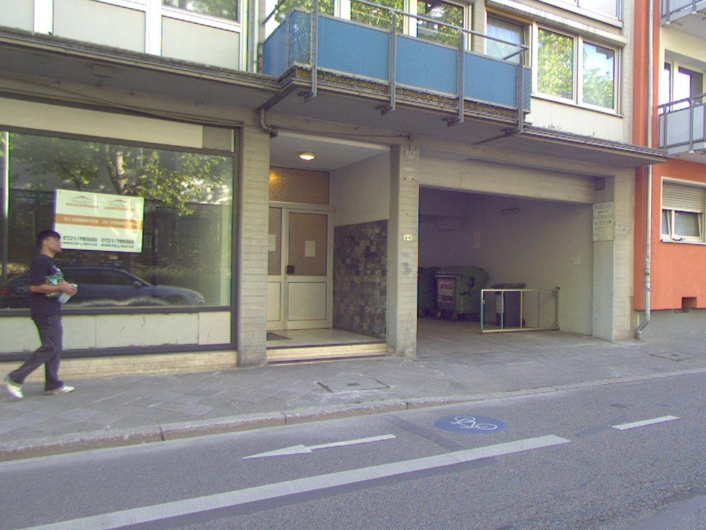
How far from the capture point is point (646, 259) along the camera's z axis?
1200cm

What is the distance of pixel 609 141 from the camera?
10.3 meters

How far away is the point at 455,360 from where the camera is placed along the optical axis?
8.87 metres

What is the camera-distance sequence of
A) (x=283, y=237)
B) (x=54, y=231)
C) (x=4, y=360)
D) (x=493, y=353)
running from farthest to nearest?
1. (x=283, y=237)
2. (x=493, y=353)
3. (x=54, y=231)
4. (x=4, y=360)

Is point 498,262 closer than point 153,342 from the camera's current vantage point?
No

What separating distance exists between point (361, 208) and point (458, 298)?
5659 mm

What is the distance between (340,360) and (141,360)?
2.73 m

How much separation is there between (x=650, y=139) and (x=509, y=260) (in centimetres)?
441

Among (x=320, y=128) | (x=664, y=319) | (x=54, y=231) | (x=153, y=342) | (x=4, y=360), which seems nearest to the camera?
(x=4, y=360)

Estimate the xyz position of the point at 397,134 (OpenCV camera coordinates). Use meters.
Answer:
(0.74, -2.06, 9.42)

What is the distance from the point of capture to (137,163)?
9428mm

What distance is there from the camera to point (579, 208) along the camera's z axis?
12700 millimetres

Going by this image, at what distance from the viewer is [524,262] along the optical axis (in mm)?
14274

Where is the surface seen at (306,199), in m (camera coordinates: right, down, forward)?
(-0.91, -1.23, 11.39)

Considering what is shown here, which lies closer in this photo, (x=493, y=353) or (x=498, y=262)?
(x=493, y=353)

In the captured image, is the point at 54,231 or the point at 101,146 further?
the point at 101,146

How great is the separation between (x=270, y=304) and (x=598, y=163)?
719 cm

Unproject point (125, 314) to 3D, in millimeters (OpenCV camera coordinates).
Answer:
(-2957, 624, 7758)

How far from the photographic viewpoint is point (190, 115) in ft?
26.2

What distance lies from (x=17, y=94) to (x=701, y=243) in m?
13.5

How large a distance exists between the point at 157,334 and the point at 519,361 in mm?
5425

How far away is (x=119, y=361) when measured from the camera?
7715 mm

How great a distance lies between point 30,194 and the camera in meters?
17.7
